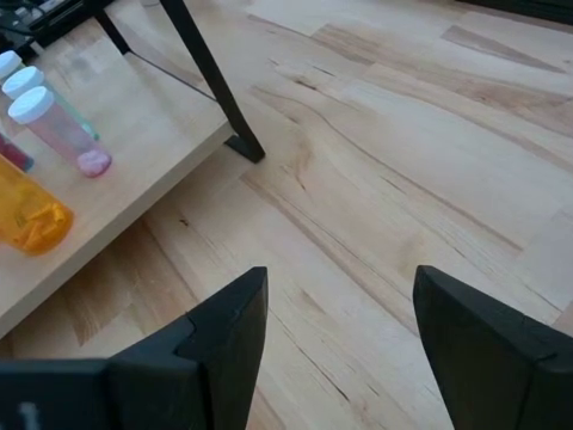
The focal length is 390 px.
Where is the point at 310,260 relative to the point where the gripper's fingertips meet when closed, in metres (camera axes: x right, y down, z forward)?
(0.000, 0.009, 0.126)

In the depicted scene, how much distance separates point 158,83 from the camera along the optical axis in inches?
13.23

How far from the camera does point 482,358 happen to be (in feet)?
0.228

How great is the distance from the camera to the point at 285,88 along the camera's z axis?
1.117 feet

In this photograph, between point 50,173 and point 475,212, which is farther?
point 50,173

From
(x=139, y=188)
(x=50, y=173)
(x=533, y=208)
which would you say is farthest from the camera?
(x=50, y=173)

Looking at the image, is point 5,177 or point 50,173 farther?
point 50,173

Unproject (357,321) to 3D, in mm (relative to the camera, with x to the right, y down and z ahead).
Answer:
(38, 56, 204)

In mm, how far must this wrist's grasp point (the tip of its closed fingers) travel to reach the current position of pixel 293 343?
113

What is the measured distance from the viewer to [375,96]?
0.976 feet

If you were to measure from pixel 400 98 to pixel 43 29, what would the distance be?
609 mm

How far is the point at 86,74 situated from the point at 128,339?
0.396m

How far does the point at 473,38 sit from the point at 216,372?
1.065 feet

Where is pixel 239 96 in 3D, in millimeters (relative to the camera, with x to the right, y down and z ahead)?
(-43, -108, 358)

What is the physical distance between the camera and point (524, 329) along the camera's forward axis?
6.7 centimetres

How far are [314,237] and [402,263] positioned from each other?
57mm

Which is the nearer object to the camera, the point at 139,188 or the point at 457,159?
the point at 457,159

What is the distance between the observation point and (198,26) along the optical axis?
0.472 metres

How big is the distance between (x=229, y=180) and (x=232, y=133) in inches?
1.49

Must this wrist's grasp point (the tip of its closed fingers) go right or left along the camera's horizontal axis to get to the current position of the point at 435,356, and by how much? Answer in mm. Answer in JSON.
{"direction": "right", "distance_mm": 20}

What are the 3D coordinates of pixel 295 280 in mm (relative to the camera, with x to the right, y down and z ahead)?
(6, 38, 231)

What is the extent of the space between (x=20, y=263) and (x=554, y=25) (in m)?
0.407

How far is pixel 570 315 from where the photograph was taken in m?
0.172

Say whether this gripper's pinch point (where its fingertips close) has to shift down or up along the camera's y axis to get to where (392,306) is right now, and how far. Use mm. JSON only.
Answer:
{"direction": "down", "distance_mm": 29}

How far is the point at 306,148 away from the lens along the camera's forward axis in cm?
29.0

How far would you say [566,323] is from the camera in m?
0.171

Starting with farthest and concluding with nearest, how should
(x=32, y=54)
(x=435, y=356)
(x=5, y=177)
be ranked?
(x=32, y=54) → (x=5, y=177) → (x=435, y=356)
